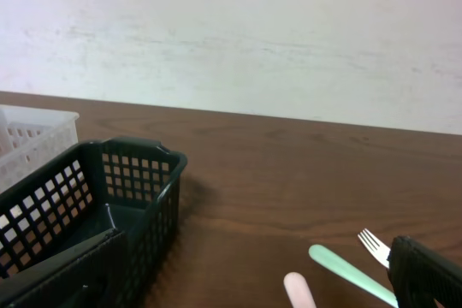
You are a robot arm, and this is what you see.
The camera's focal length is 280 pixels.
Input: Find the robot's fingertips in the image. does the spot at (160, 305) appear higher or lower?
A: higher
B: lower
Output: B
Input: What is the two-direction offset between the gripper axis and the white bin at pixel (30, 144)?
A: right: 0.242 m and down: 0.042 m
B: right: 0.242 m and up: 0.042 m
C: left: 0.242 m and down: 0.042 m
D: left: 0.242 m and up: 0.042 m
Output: C
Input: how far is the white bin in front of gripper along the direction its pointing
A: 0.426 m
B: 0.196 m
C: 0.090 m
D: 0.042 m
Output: B
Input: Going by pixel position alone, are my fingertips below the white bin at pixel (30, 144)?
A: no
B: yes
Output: B
